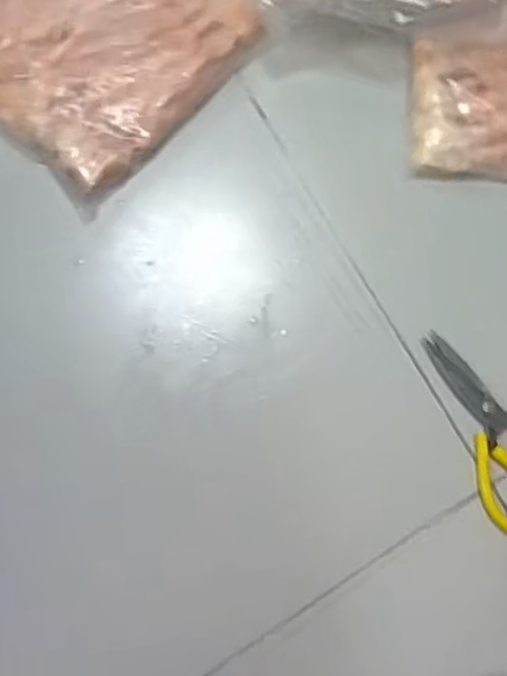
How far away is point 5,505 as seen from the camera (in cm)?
58.1

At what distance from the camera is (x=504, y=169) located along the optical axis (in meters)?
0.624

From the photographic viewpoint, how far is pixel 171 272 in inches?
24.57

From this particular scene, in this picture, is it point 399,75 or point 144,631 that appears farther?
point 399,75

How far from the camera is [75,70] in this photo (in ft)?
2.010

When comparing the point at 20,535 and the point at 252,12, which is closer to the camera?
the point at 20,535

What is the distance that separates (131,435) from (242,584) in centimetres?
16.3

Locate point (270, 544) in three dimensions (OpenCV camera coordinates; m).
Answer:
(0.015, 0.185, 0.603)

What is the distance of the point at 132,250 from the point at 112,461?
0.613 ft

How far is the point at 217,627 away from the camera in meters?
0.588

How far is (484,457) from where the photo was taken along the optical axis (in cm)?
59.1

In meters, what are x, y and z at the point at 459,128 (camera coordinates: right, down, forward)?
(0.187, -0.188, 0.631)

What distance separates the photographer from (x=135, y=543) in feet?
1.953

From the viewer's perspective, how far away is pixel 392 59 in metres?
0.664

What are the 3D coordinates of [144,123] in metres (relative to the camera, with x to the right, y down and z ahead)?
(-0.092, -0.182, 0.606)

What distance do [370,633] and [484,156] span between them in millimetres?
436

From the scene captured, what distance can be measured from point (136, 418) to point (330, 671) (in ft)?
0.914

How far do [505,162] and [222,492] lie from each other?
39.4 cm

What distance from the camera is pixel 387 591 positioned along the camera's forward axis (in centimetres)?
59.8

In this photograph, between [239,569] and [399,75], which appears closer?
[239,569]

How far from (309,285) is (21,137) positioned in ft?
0.913
